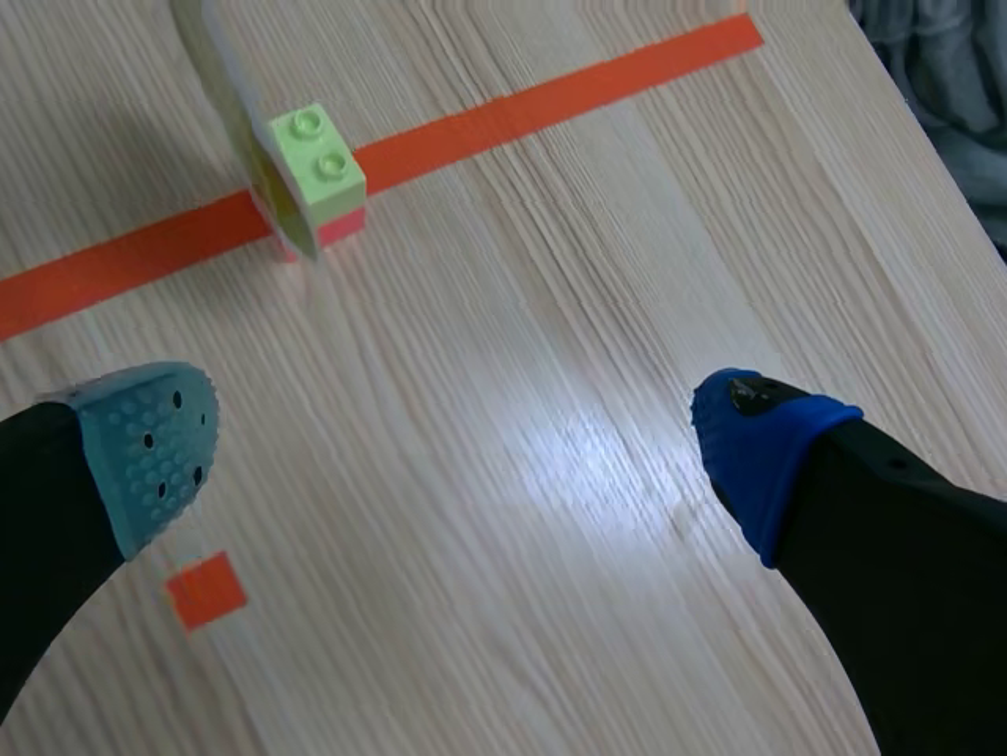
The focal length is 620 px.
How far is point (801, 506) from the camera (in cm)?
9.1
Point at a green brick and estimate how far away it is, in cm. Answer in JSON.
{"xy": [320, 161], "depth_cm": 18.7}
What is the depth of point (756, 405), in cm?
9.7
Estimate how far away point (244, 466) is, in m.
0.214
